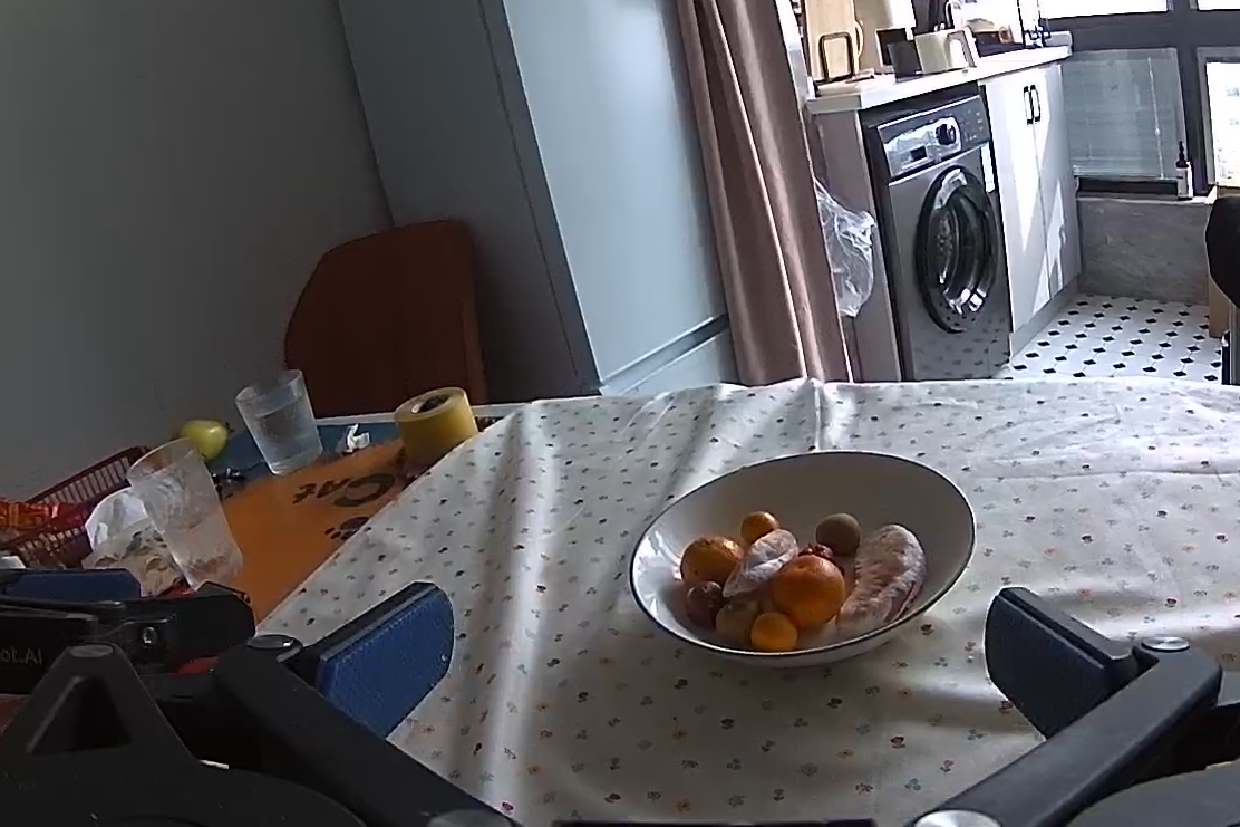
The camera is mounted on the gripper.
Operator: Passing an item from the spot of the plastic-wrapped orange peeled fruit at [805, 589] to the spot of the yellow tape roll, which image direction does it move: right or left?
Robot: Left.
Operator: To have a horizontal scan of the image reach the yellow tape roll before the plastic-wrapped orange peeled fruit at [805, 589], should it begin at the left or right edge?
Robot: Left.
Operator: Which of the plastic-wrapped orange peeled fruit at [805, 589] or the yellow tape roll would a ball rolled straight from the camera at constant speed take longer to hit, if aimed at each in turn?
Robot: The yellow tape roll.
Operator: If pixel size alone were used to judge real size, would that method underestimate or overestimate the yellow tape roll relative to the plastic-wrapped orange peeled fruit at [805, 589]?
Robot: Underestimate.
